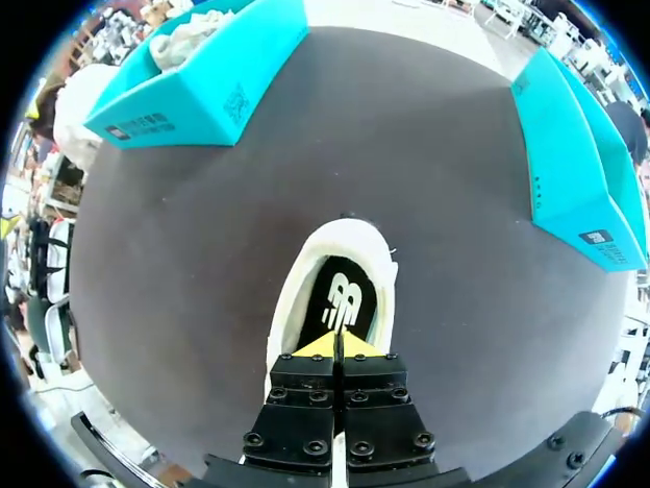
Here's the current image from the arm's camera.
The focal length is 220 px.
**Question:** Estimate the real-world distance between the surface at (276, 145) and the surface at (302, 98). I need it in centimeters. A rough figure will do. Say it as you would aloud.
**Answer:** Eight centimetres.

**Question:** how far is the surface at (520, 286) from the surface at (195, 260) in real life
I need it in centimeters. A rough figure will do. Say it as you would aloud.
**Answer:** Forty-one centimetres.

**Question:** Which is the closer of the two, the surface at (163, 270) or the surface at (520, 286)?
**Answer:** The surface at (520, 286).

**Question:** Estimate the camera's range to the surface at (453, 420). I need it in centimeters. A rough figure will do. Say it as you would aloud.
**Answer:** Eighteen centimetres.

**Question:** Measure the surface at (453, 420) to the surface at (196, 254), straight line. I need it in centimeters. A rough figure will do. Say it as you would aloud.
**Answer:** Thirty-nine centimetres.

